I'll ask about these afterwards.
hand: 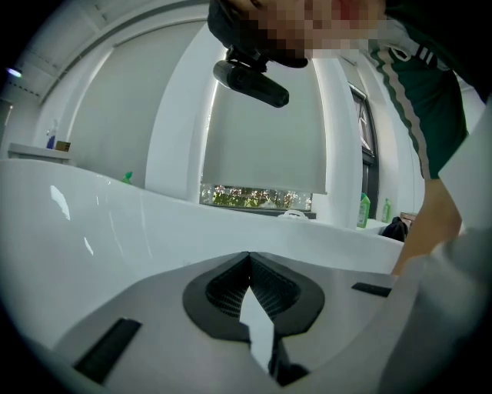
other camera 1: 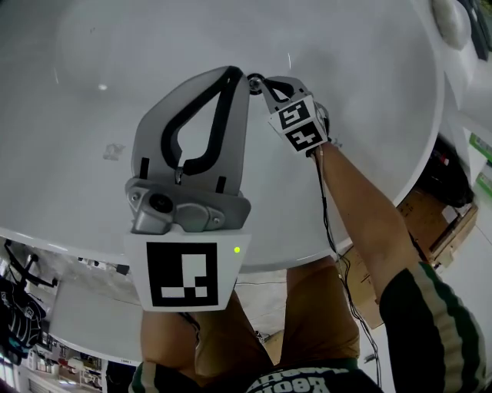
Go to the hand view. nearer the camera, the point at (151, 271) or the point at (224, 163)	The point at (151, 271).
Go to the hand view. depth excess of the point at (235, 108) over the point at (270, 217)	22.7 cm.
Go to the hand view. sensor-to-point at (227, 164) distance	57.4 cm.
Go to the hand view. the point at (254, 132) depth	57.5 cm.
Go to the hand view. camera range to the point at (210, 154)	56.3 cm.
